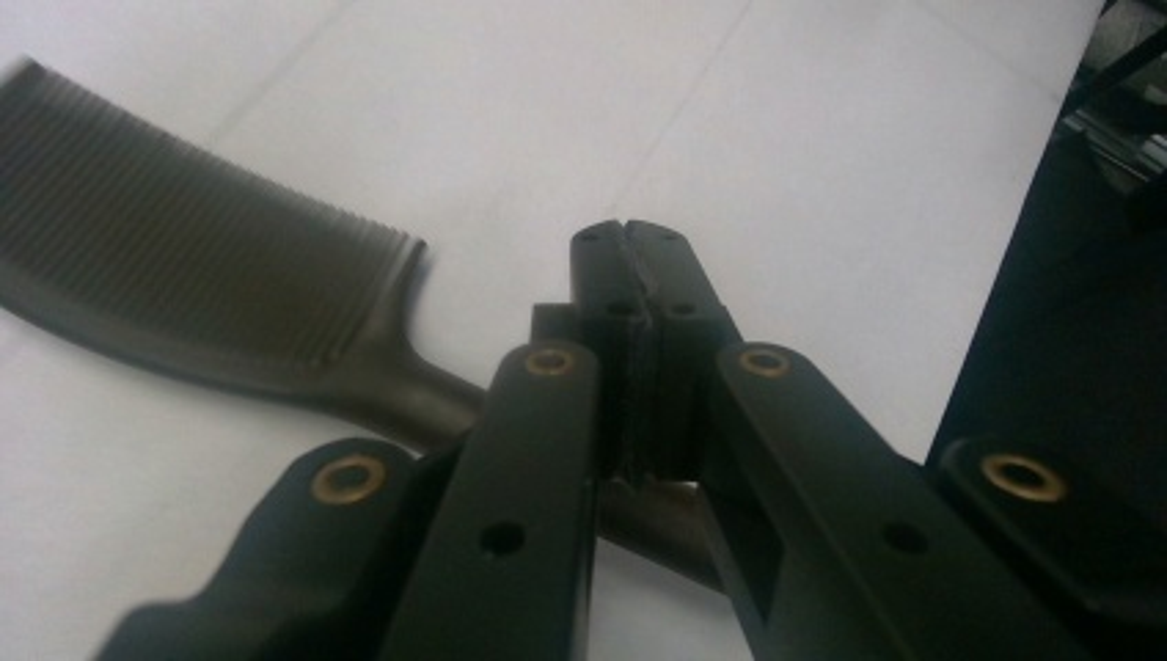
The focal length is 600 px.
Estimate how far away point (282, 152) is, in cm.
15.1
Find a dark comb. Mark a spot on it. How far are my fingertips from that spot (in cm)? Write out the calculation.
Where the fingertips would meet: pixel (610, 304), depth ~ 10.8 cm
Dark comb: pixel (207, 276), depth ~ 13.6 cm
Ahead = object depth - fingertip depth = 13.6 - 10.8 = 2.8 cm
Right of the fingertips ~ -9.1 cm
Down from the fingertips ~ -0.8 cm
Distance = sqrt(ahead**2 + right**2 + down**2) = sqrt(2.8**2 + (-9.1)**2 + (-0.8)**2) = 9.6 cm
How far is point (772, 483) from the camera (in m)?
0.065
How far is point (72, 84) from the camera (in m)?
0.145
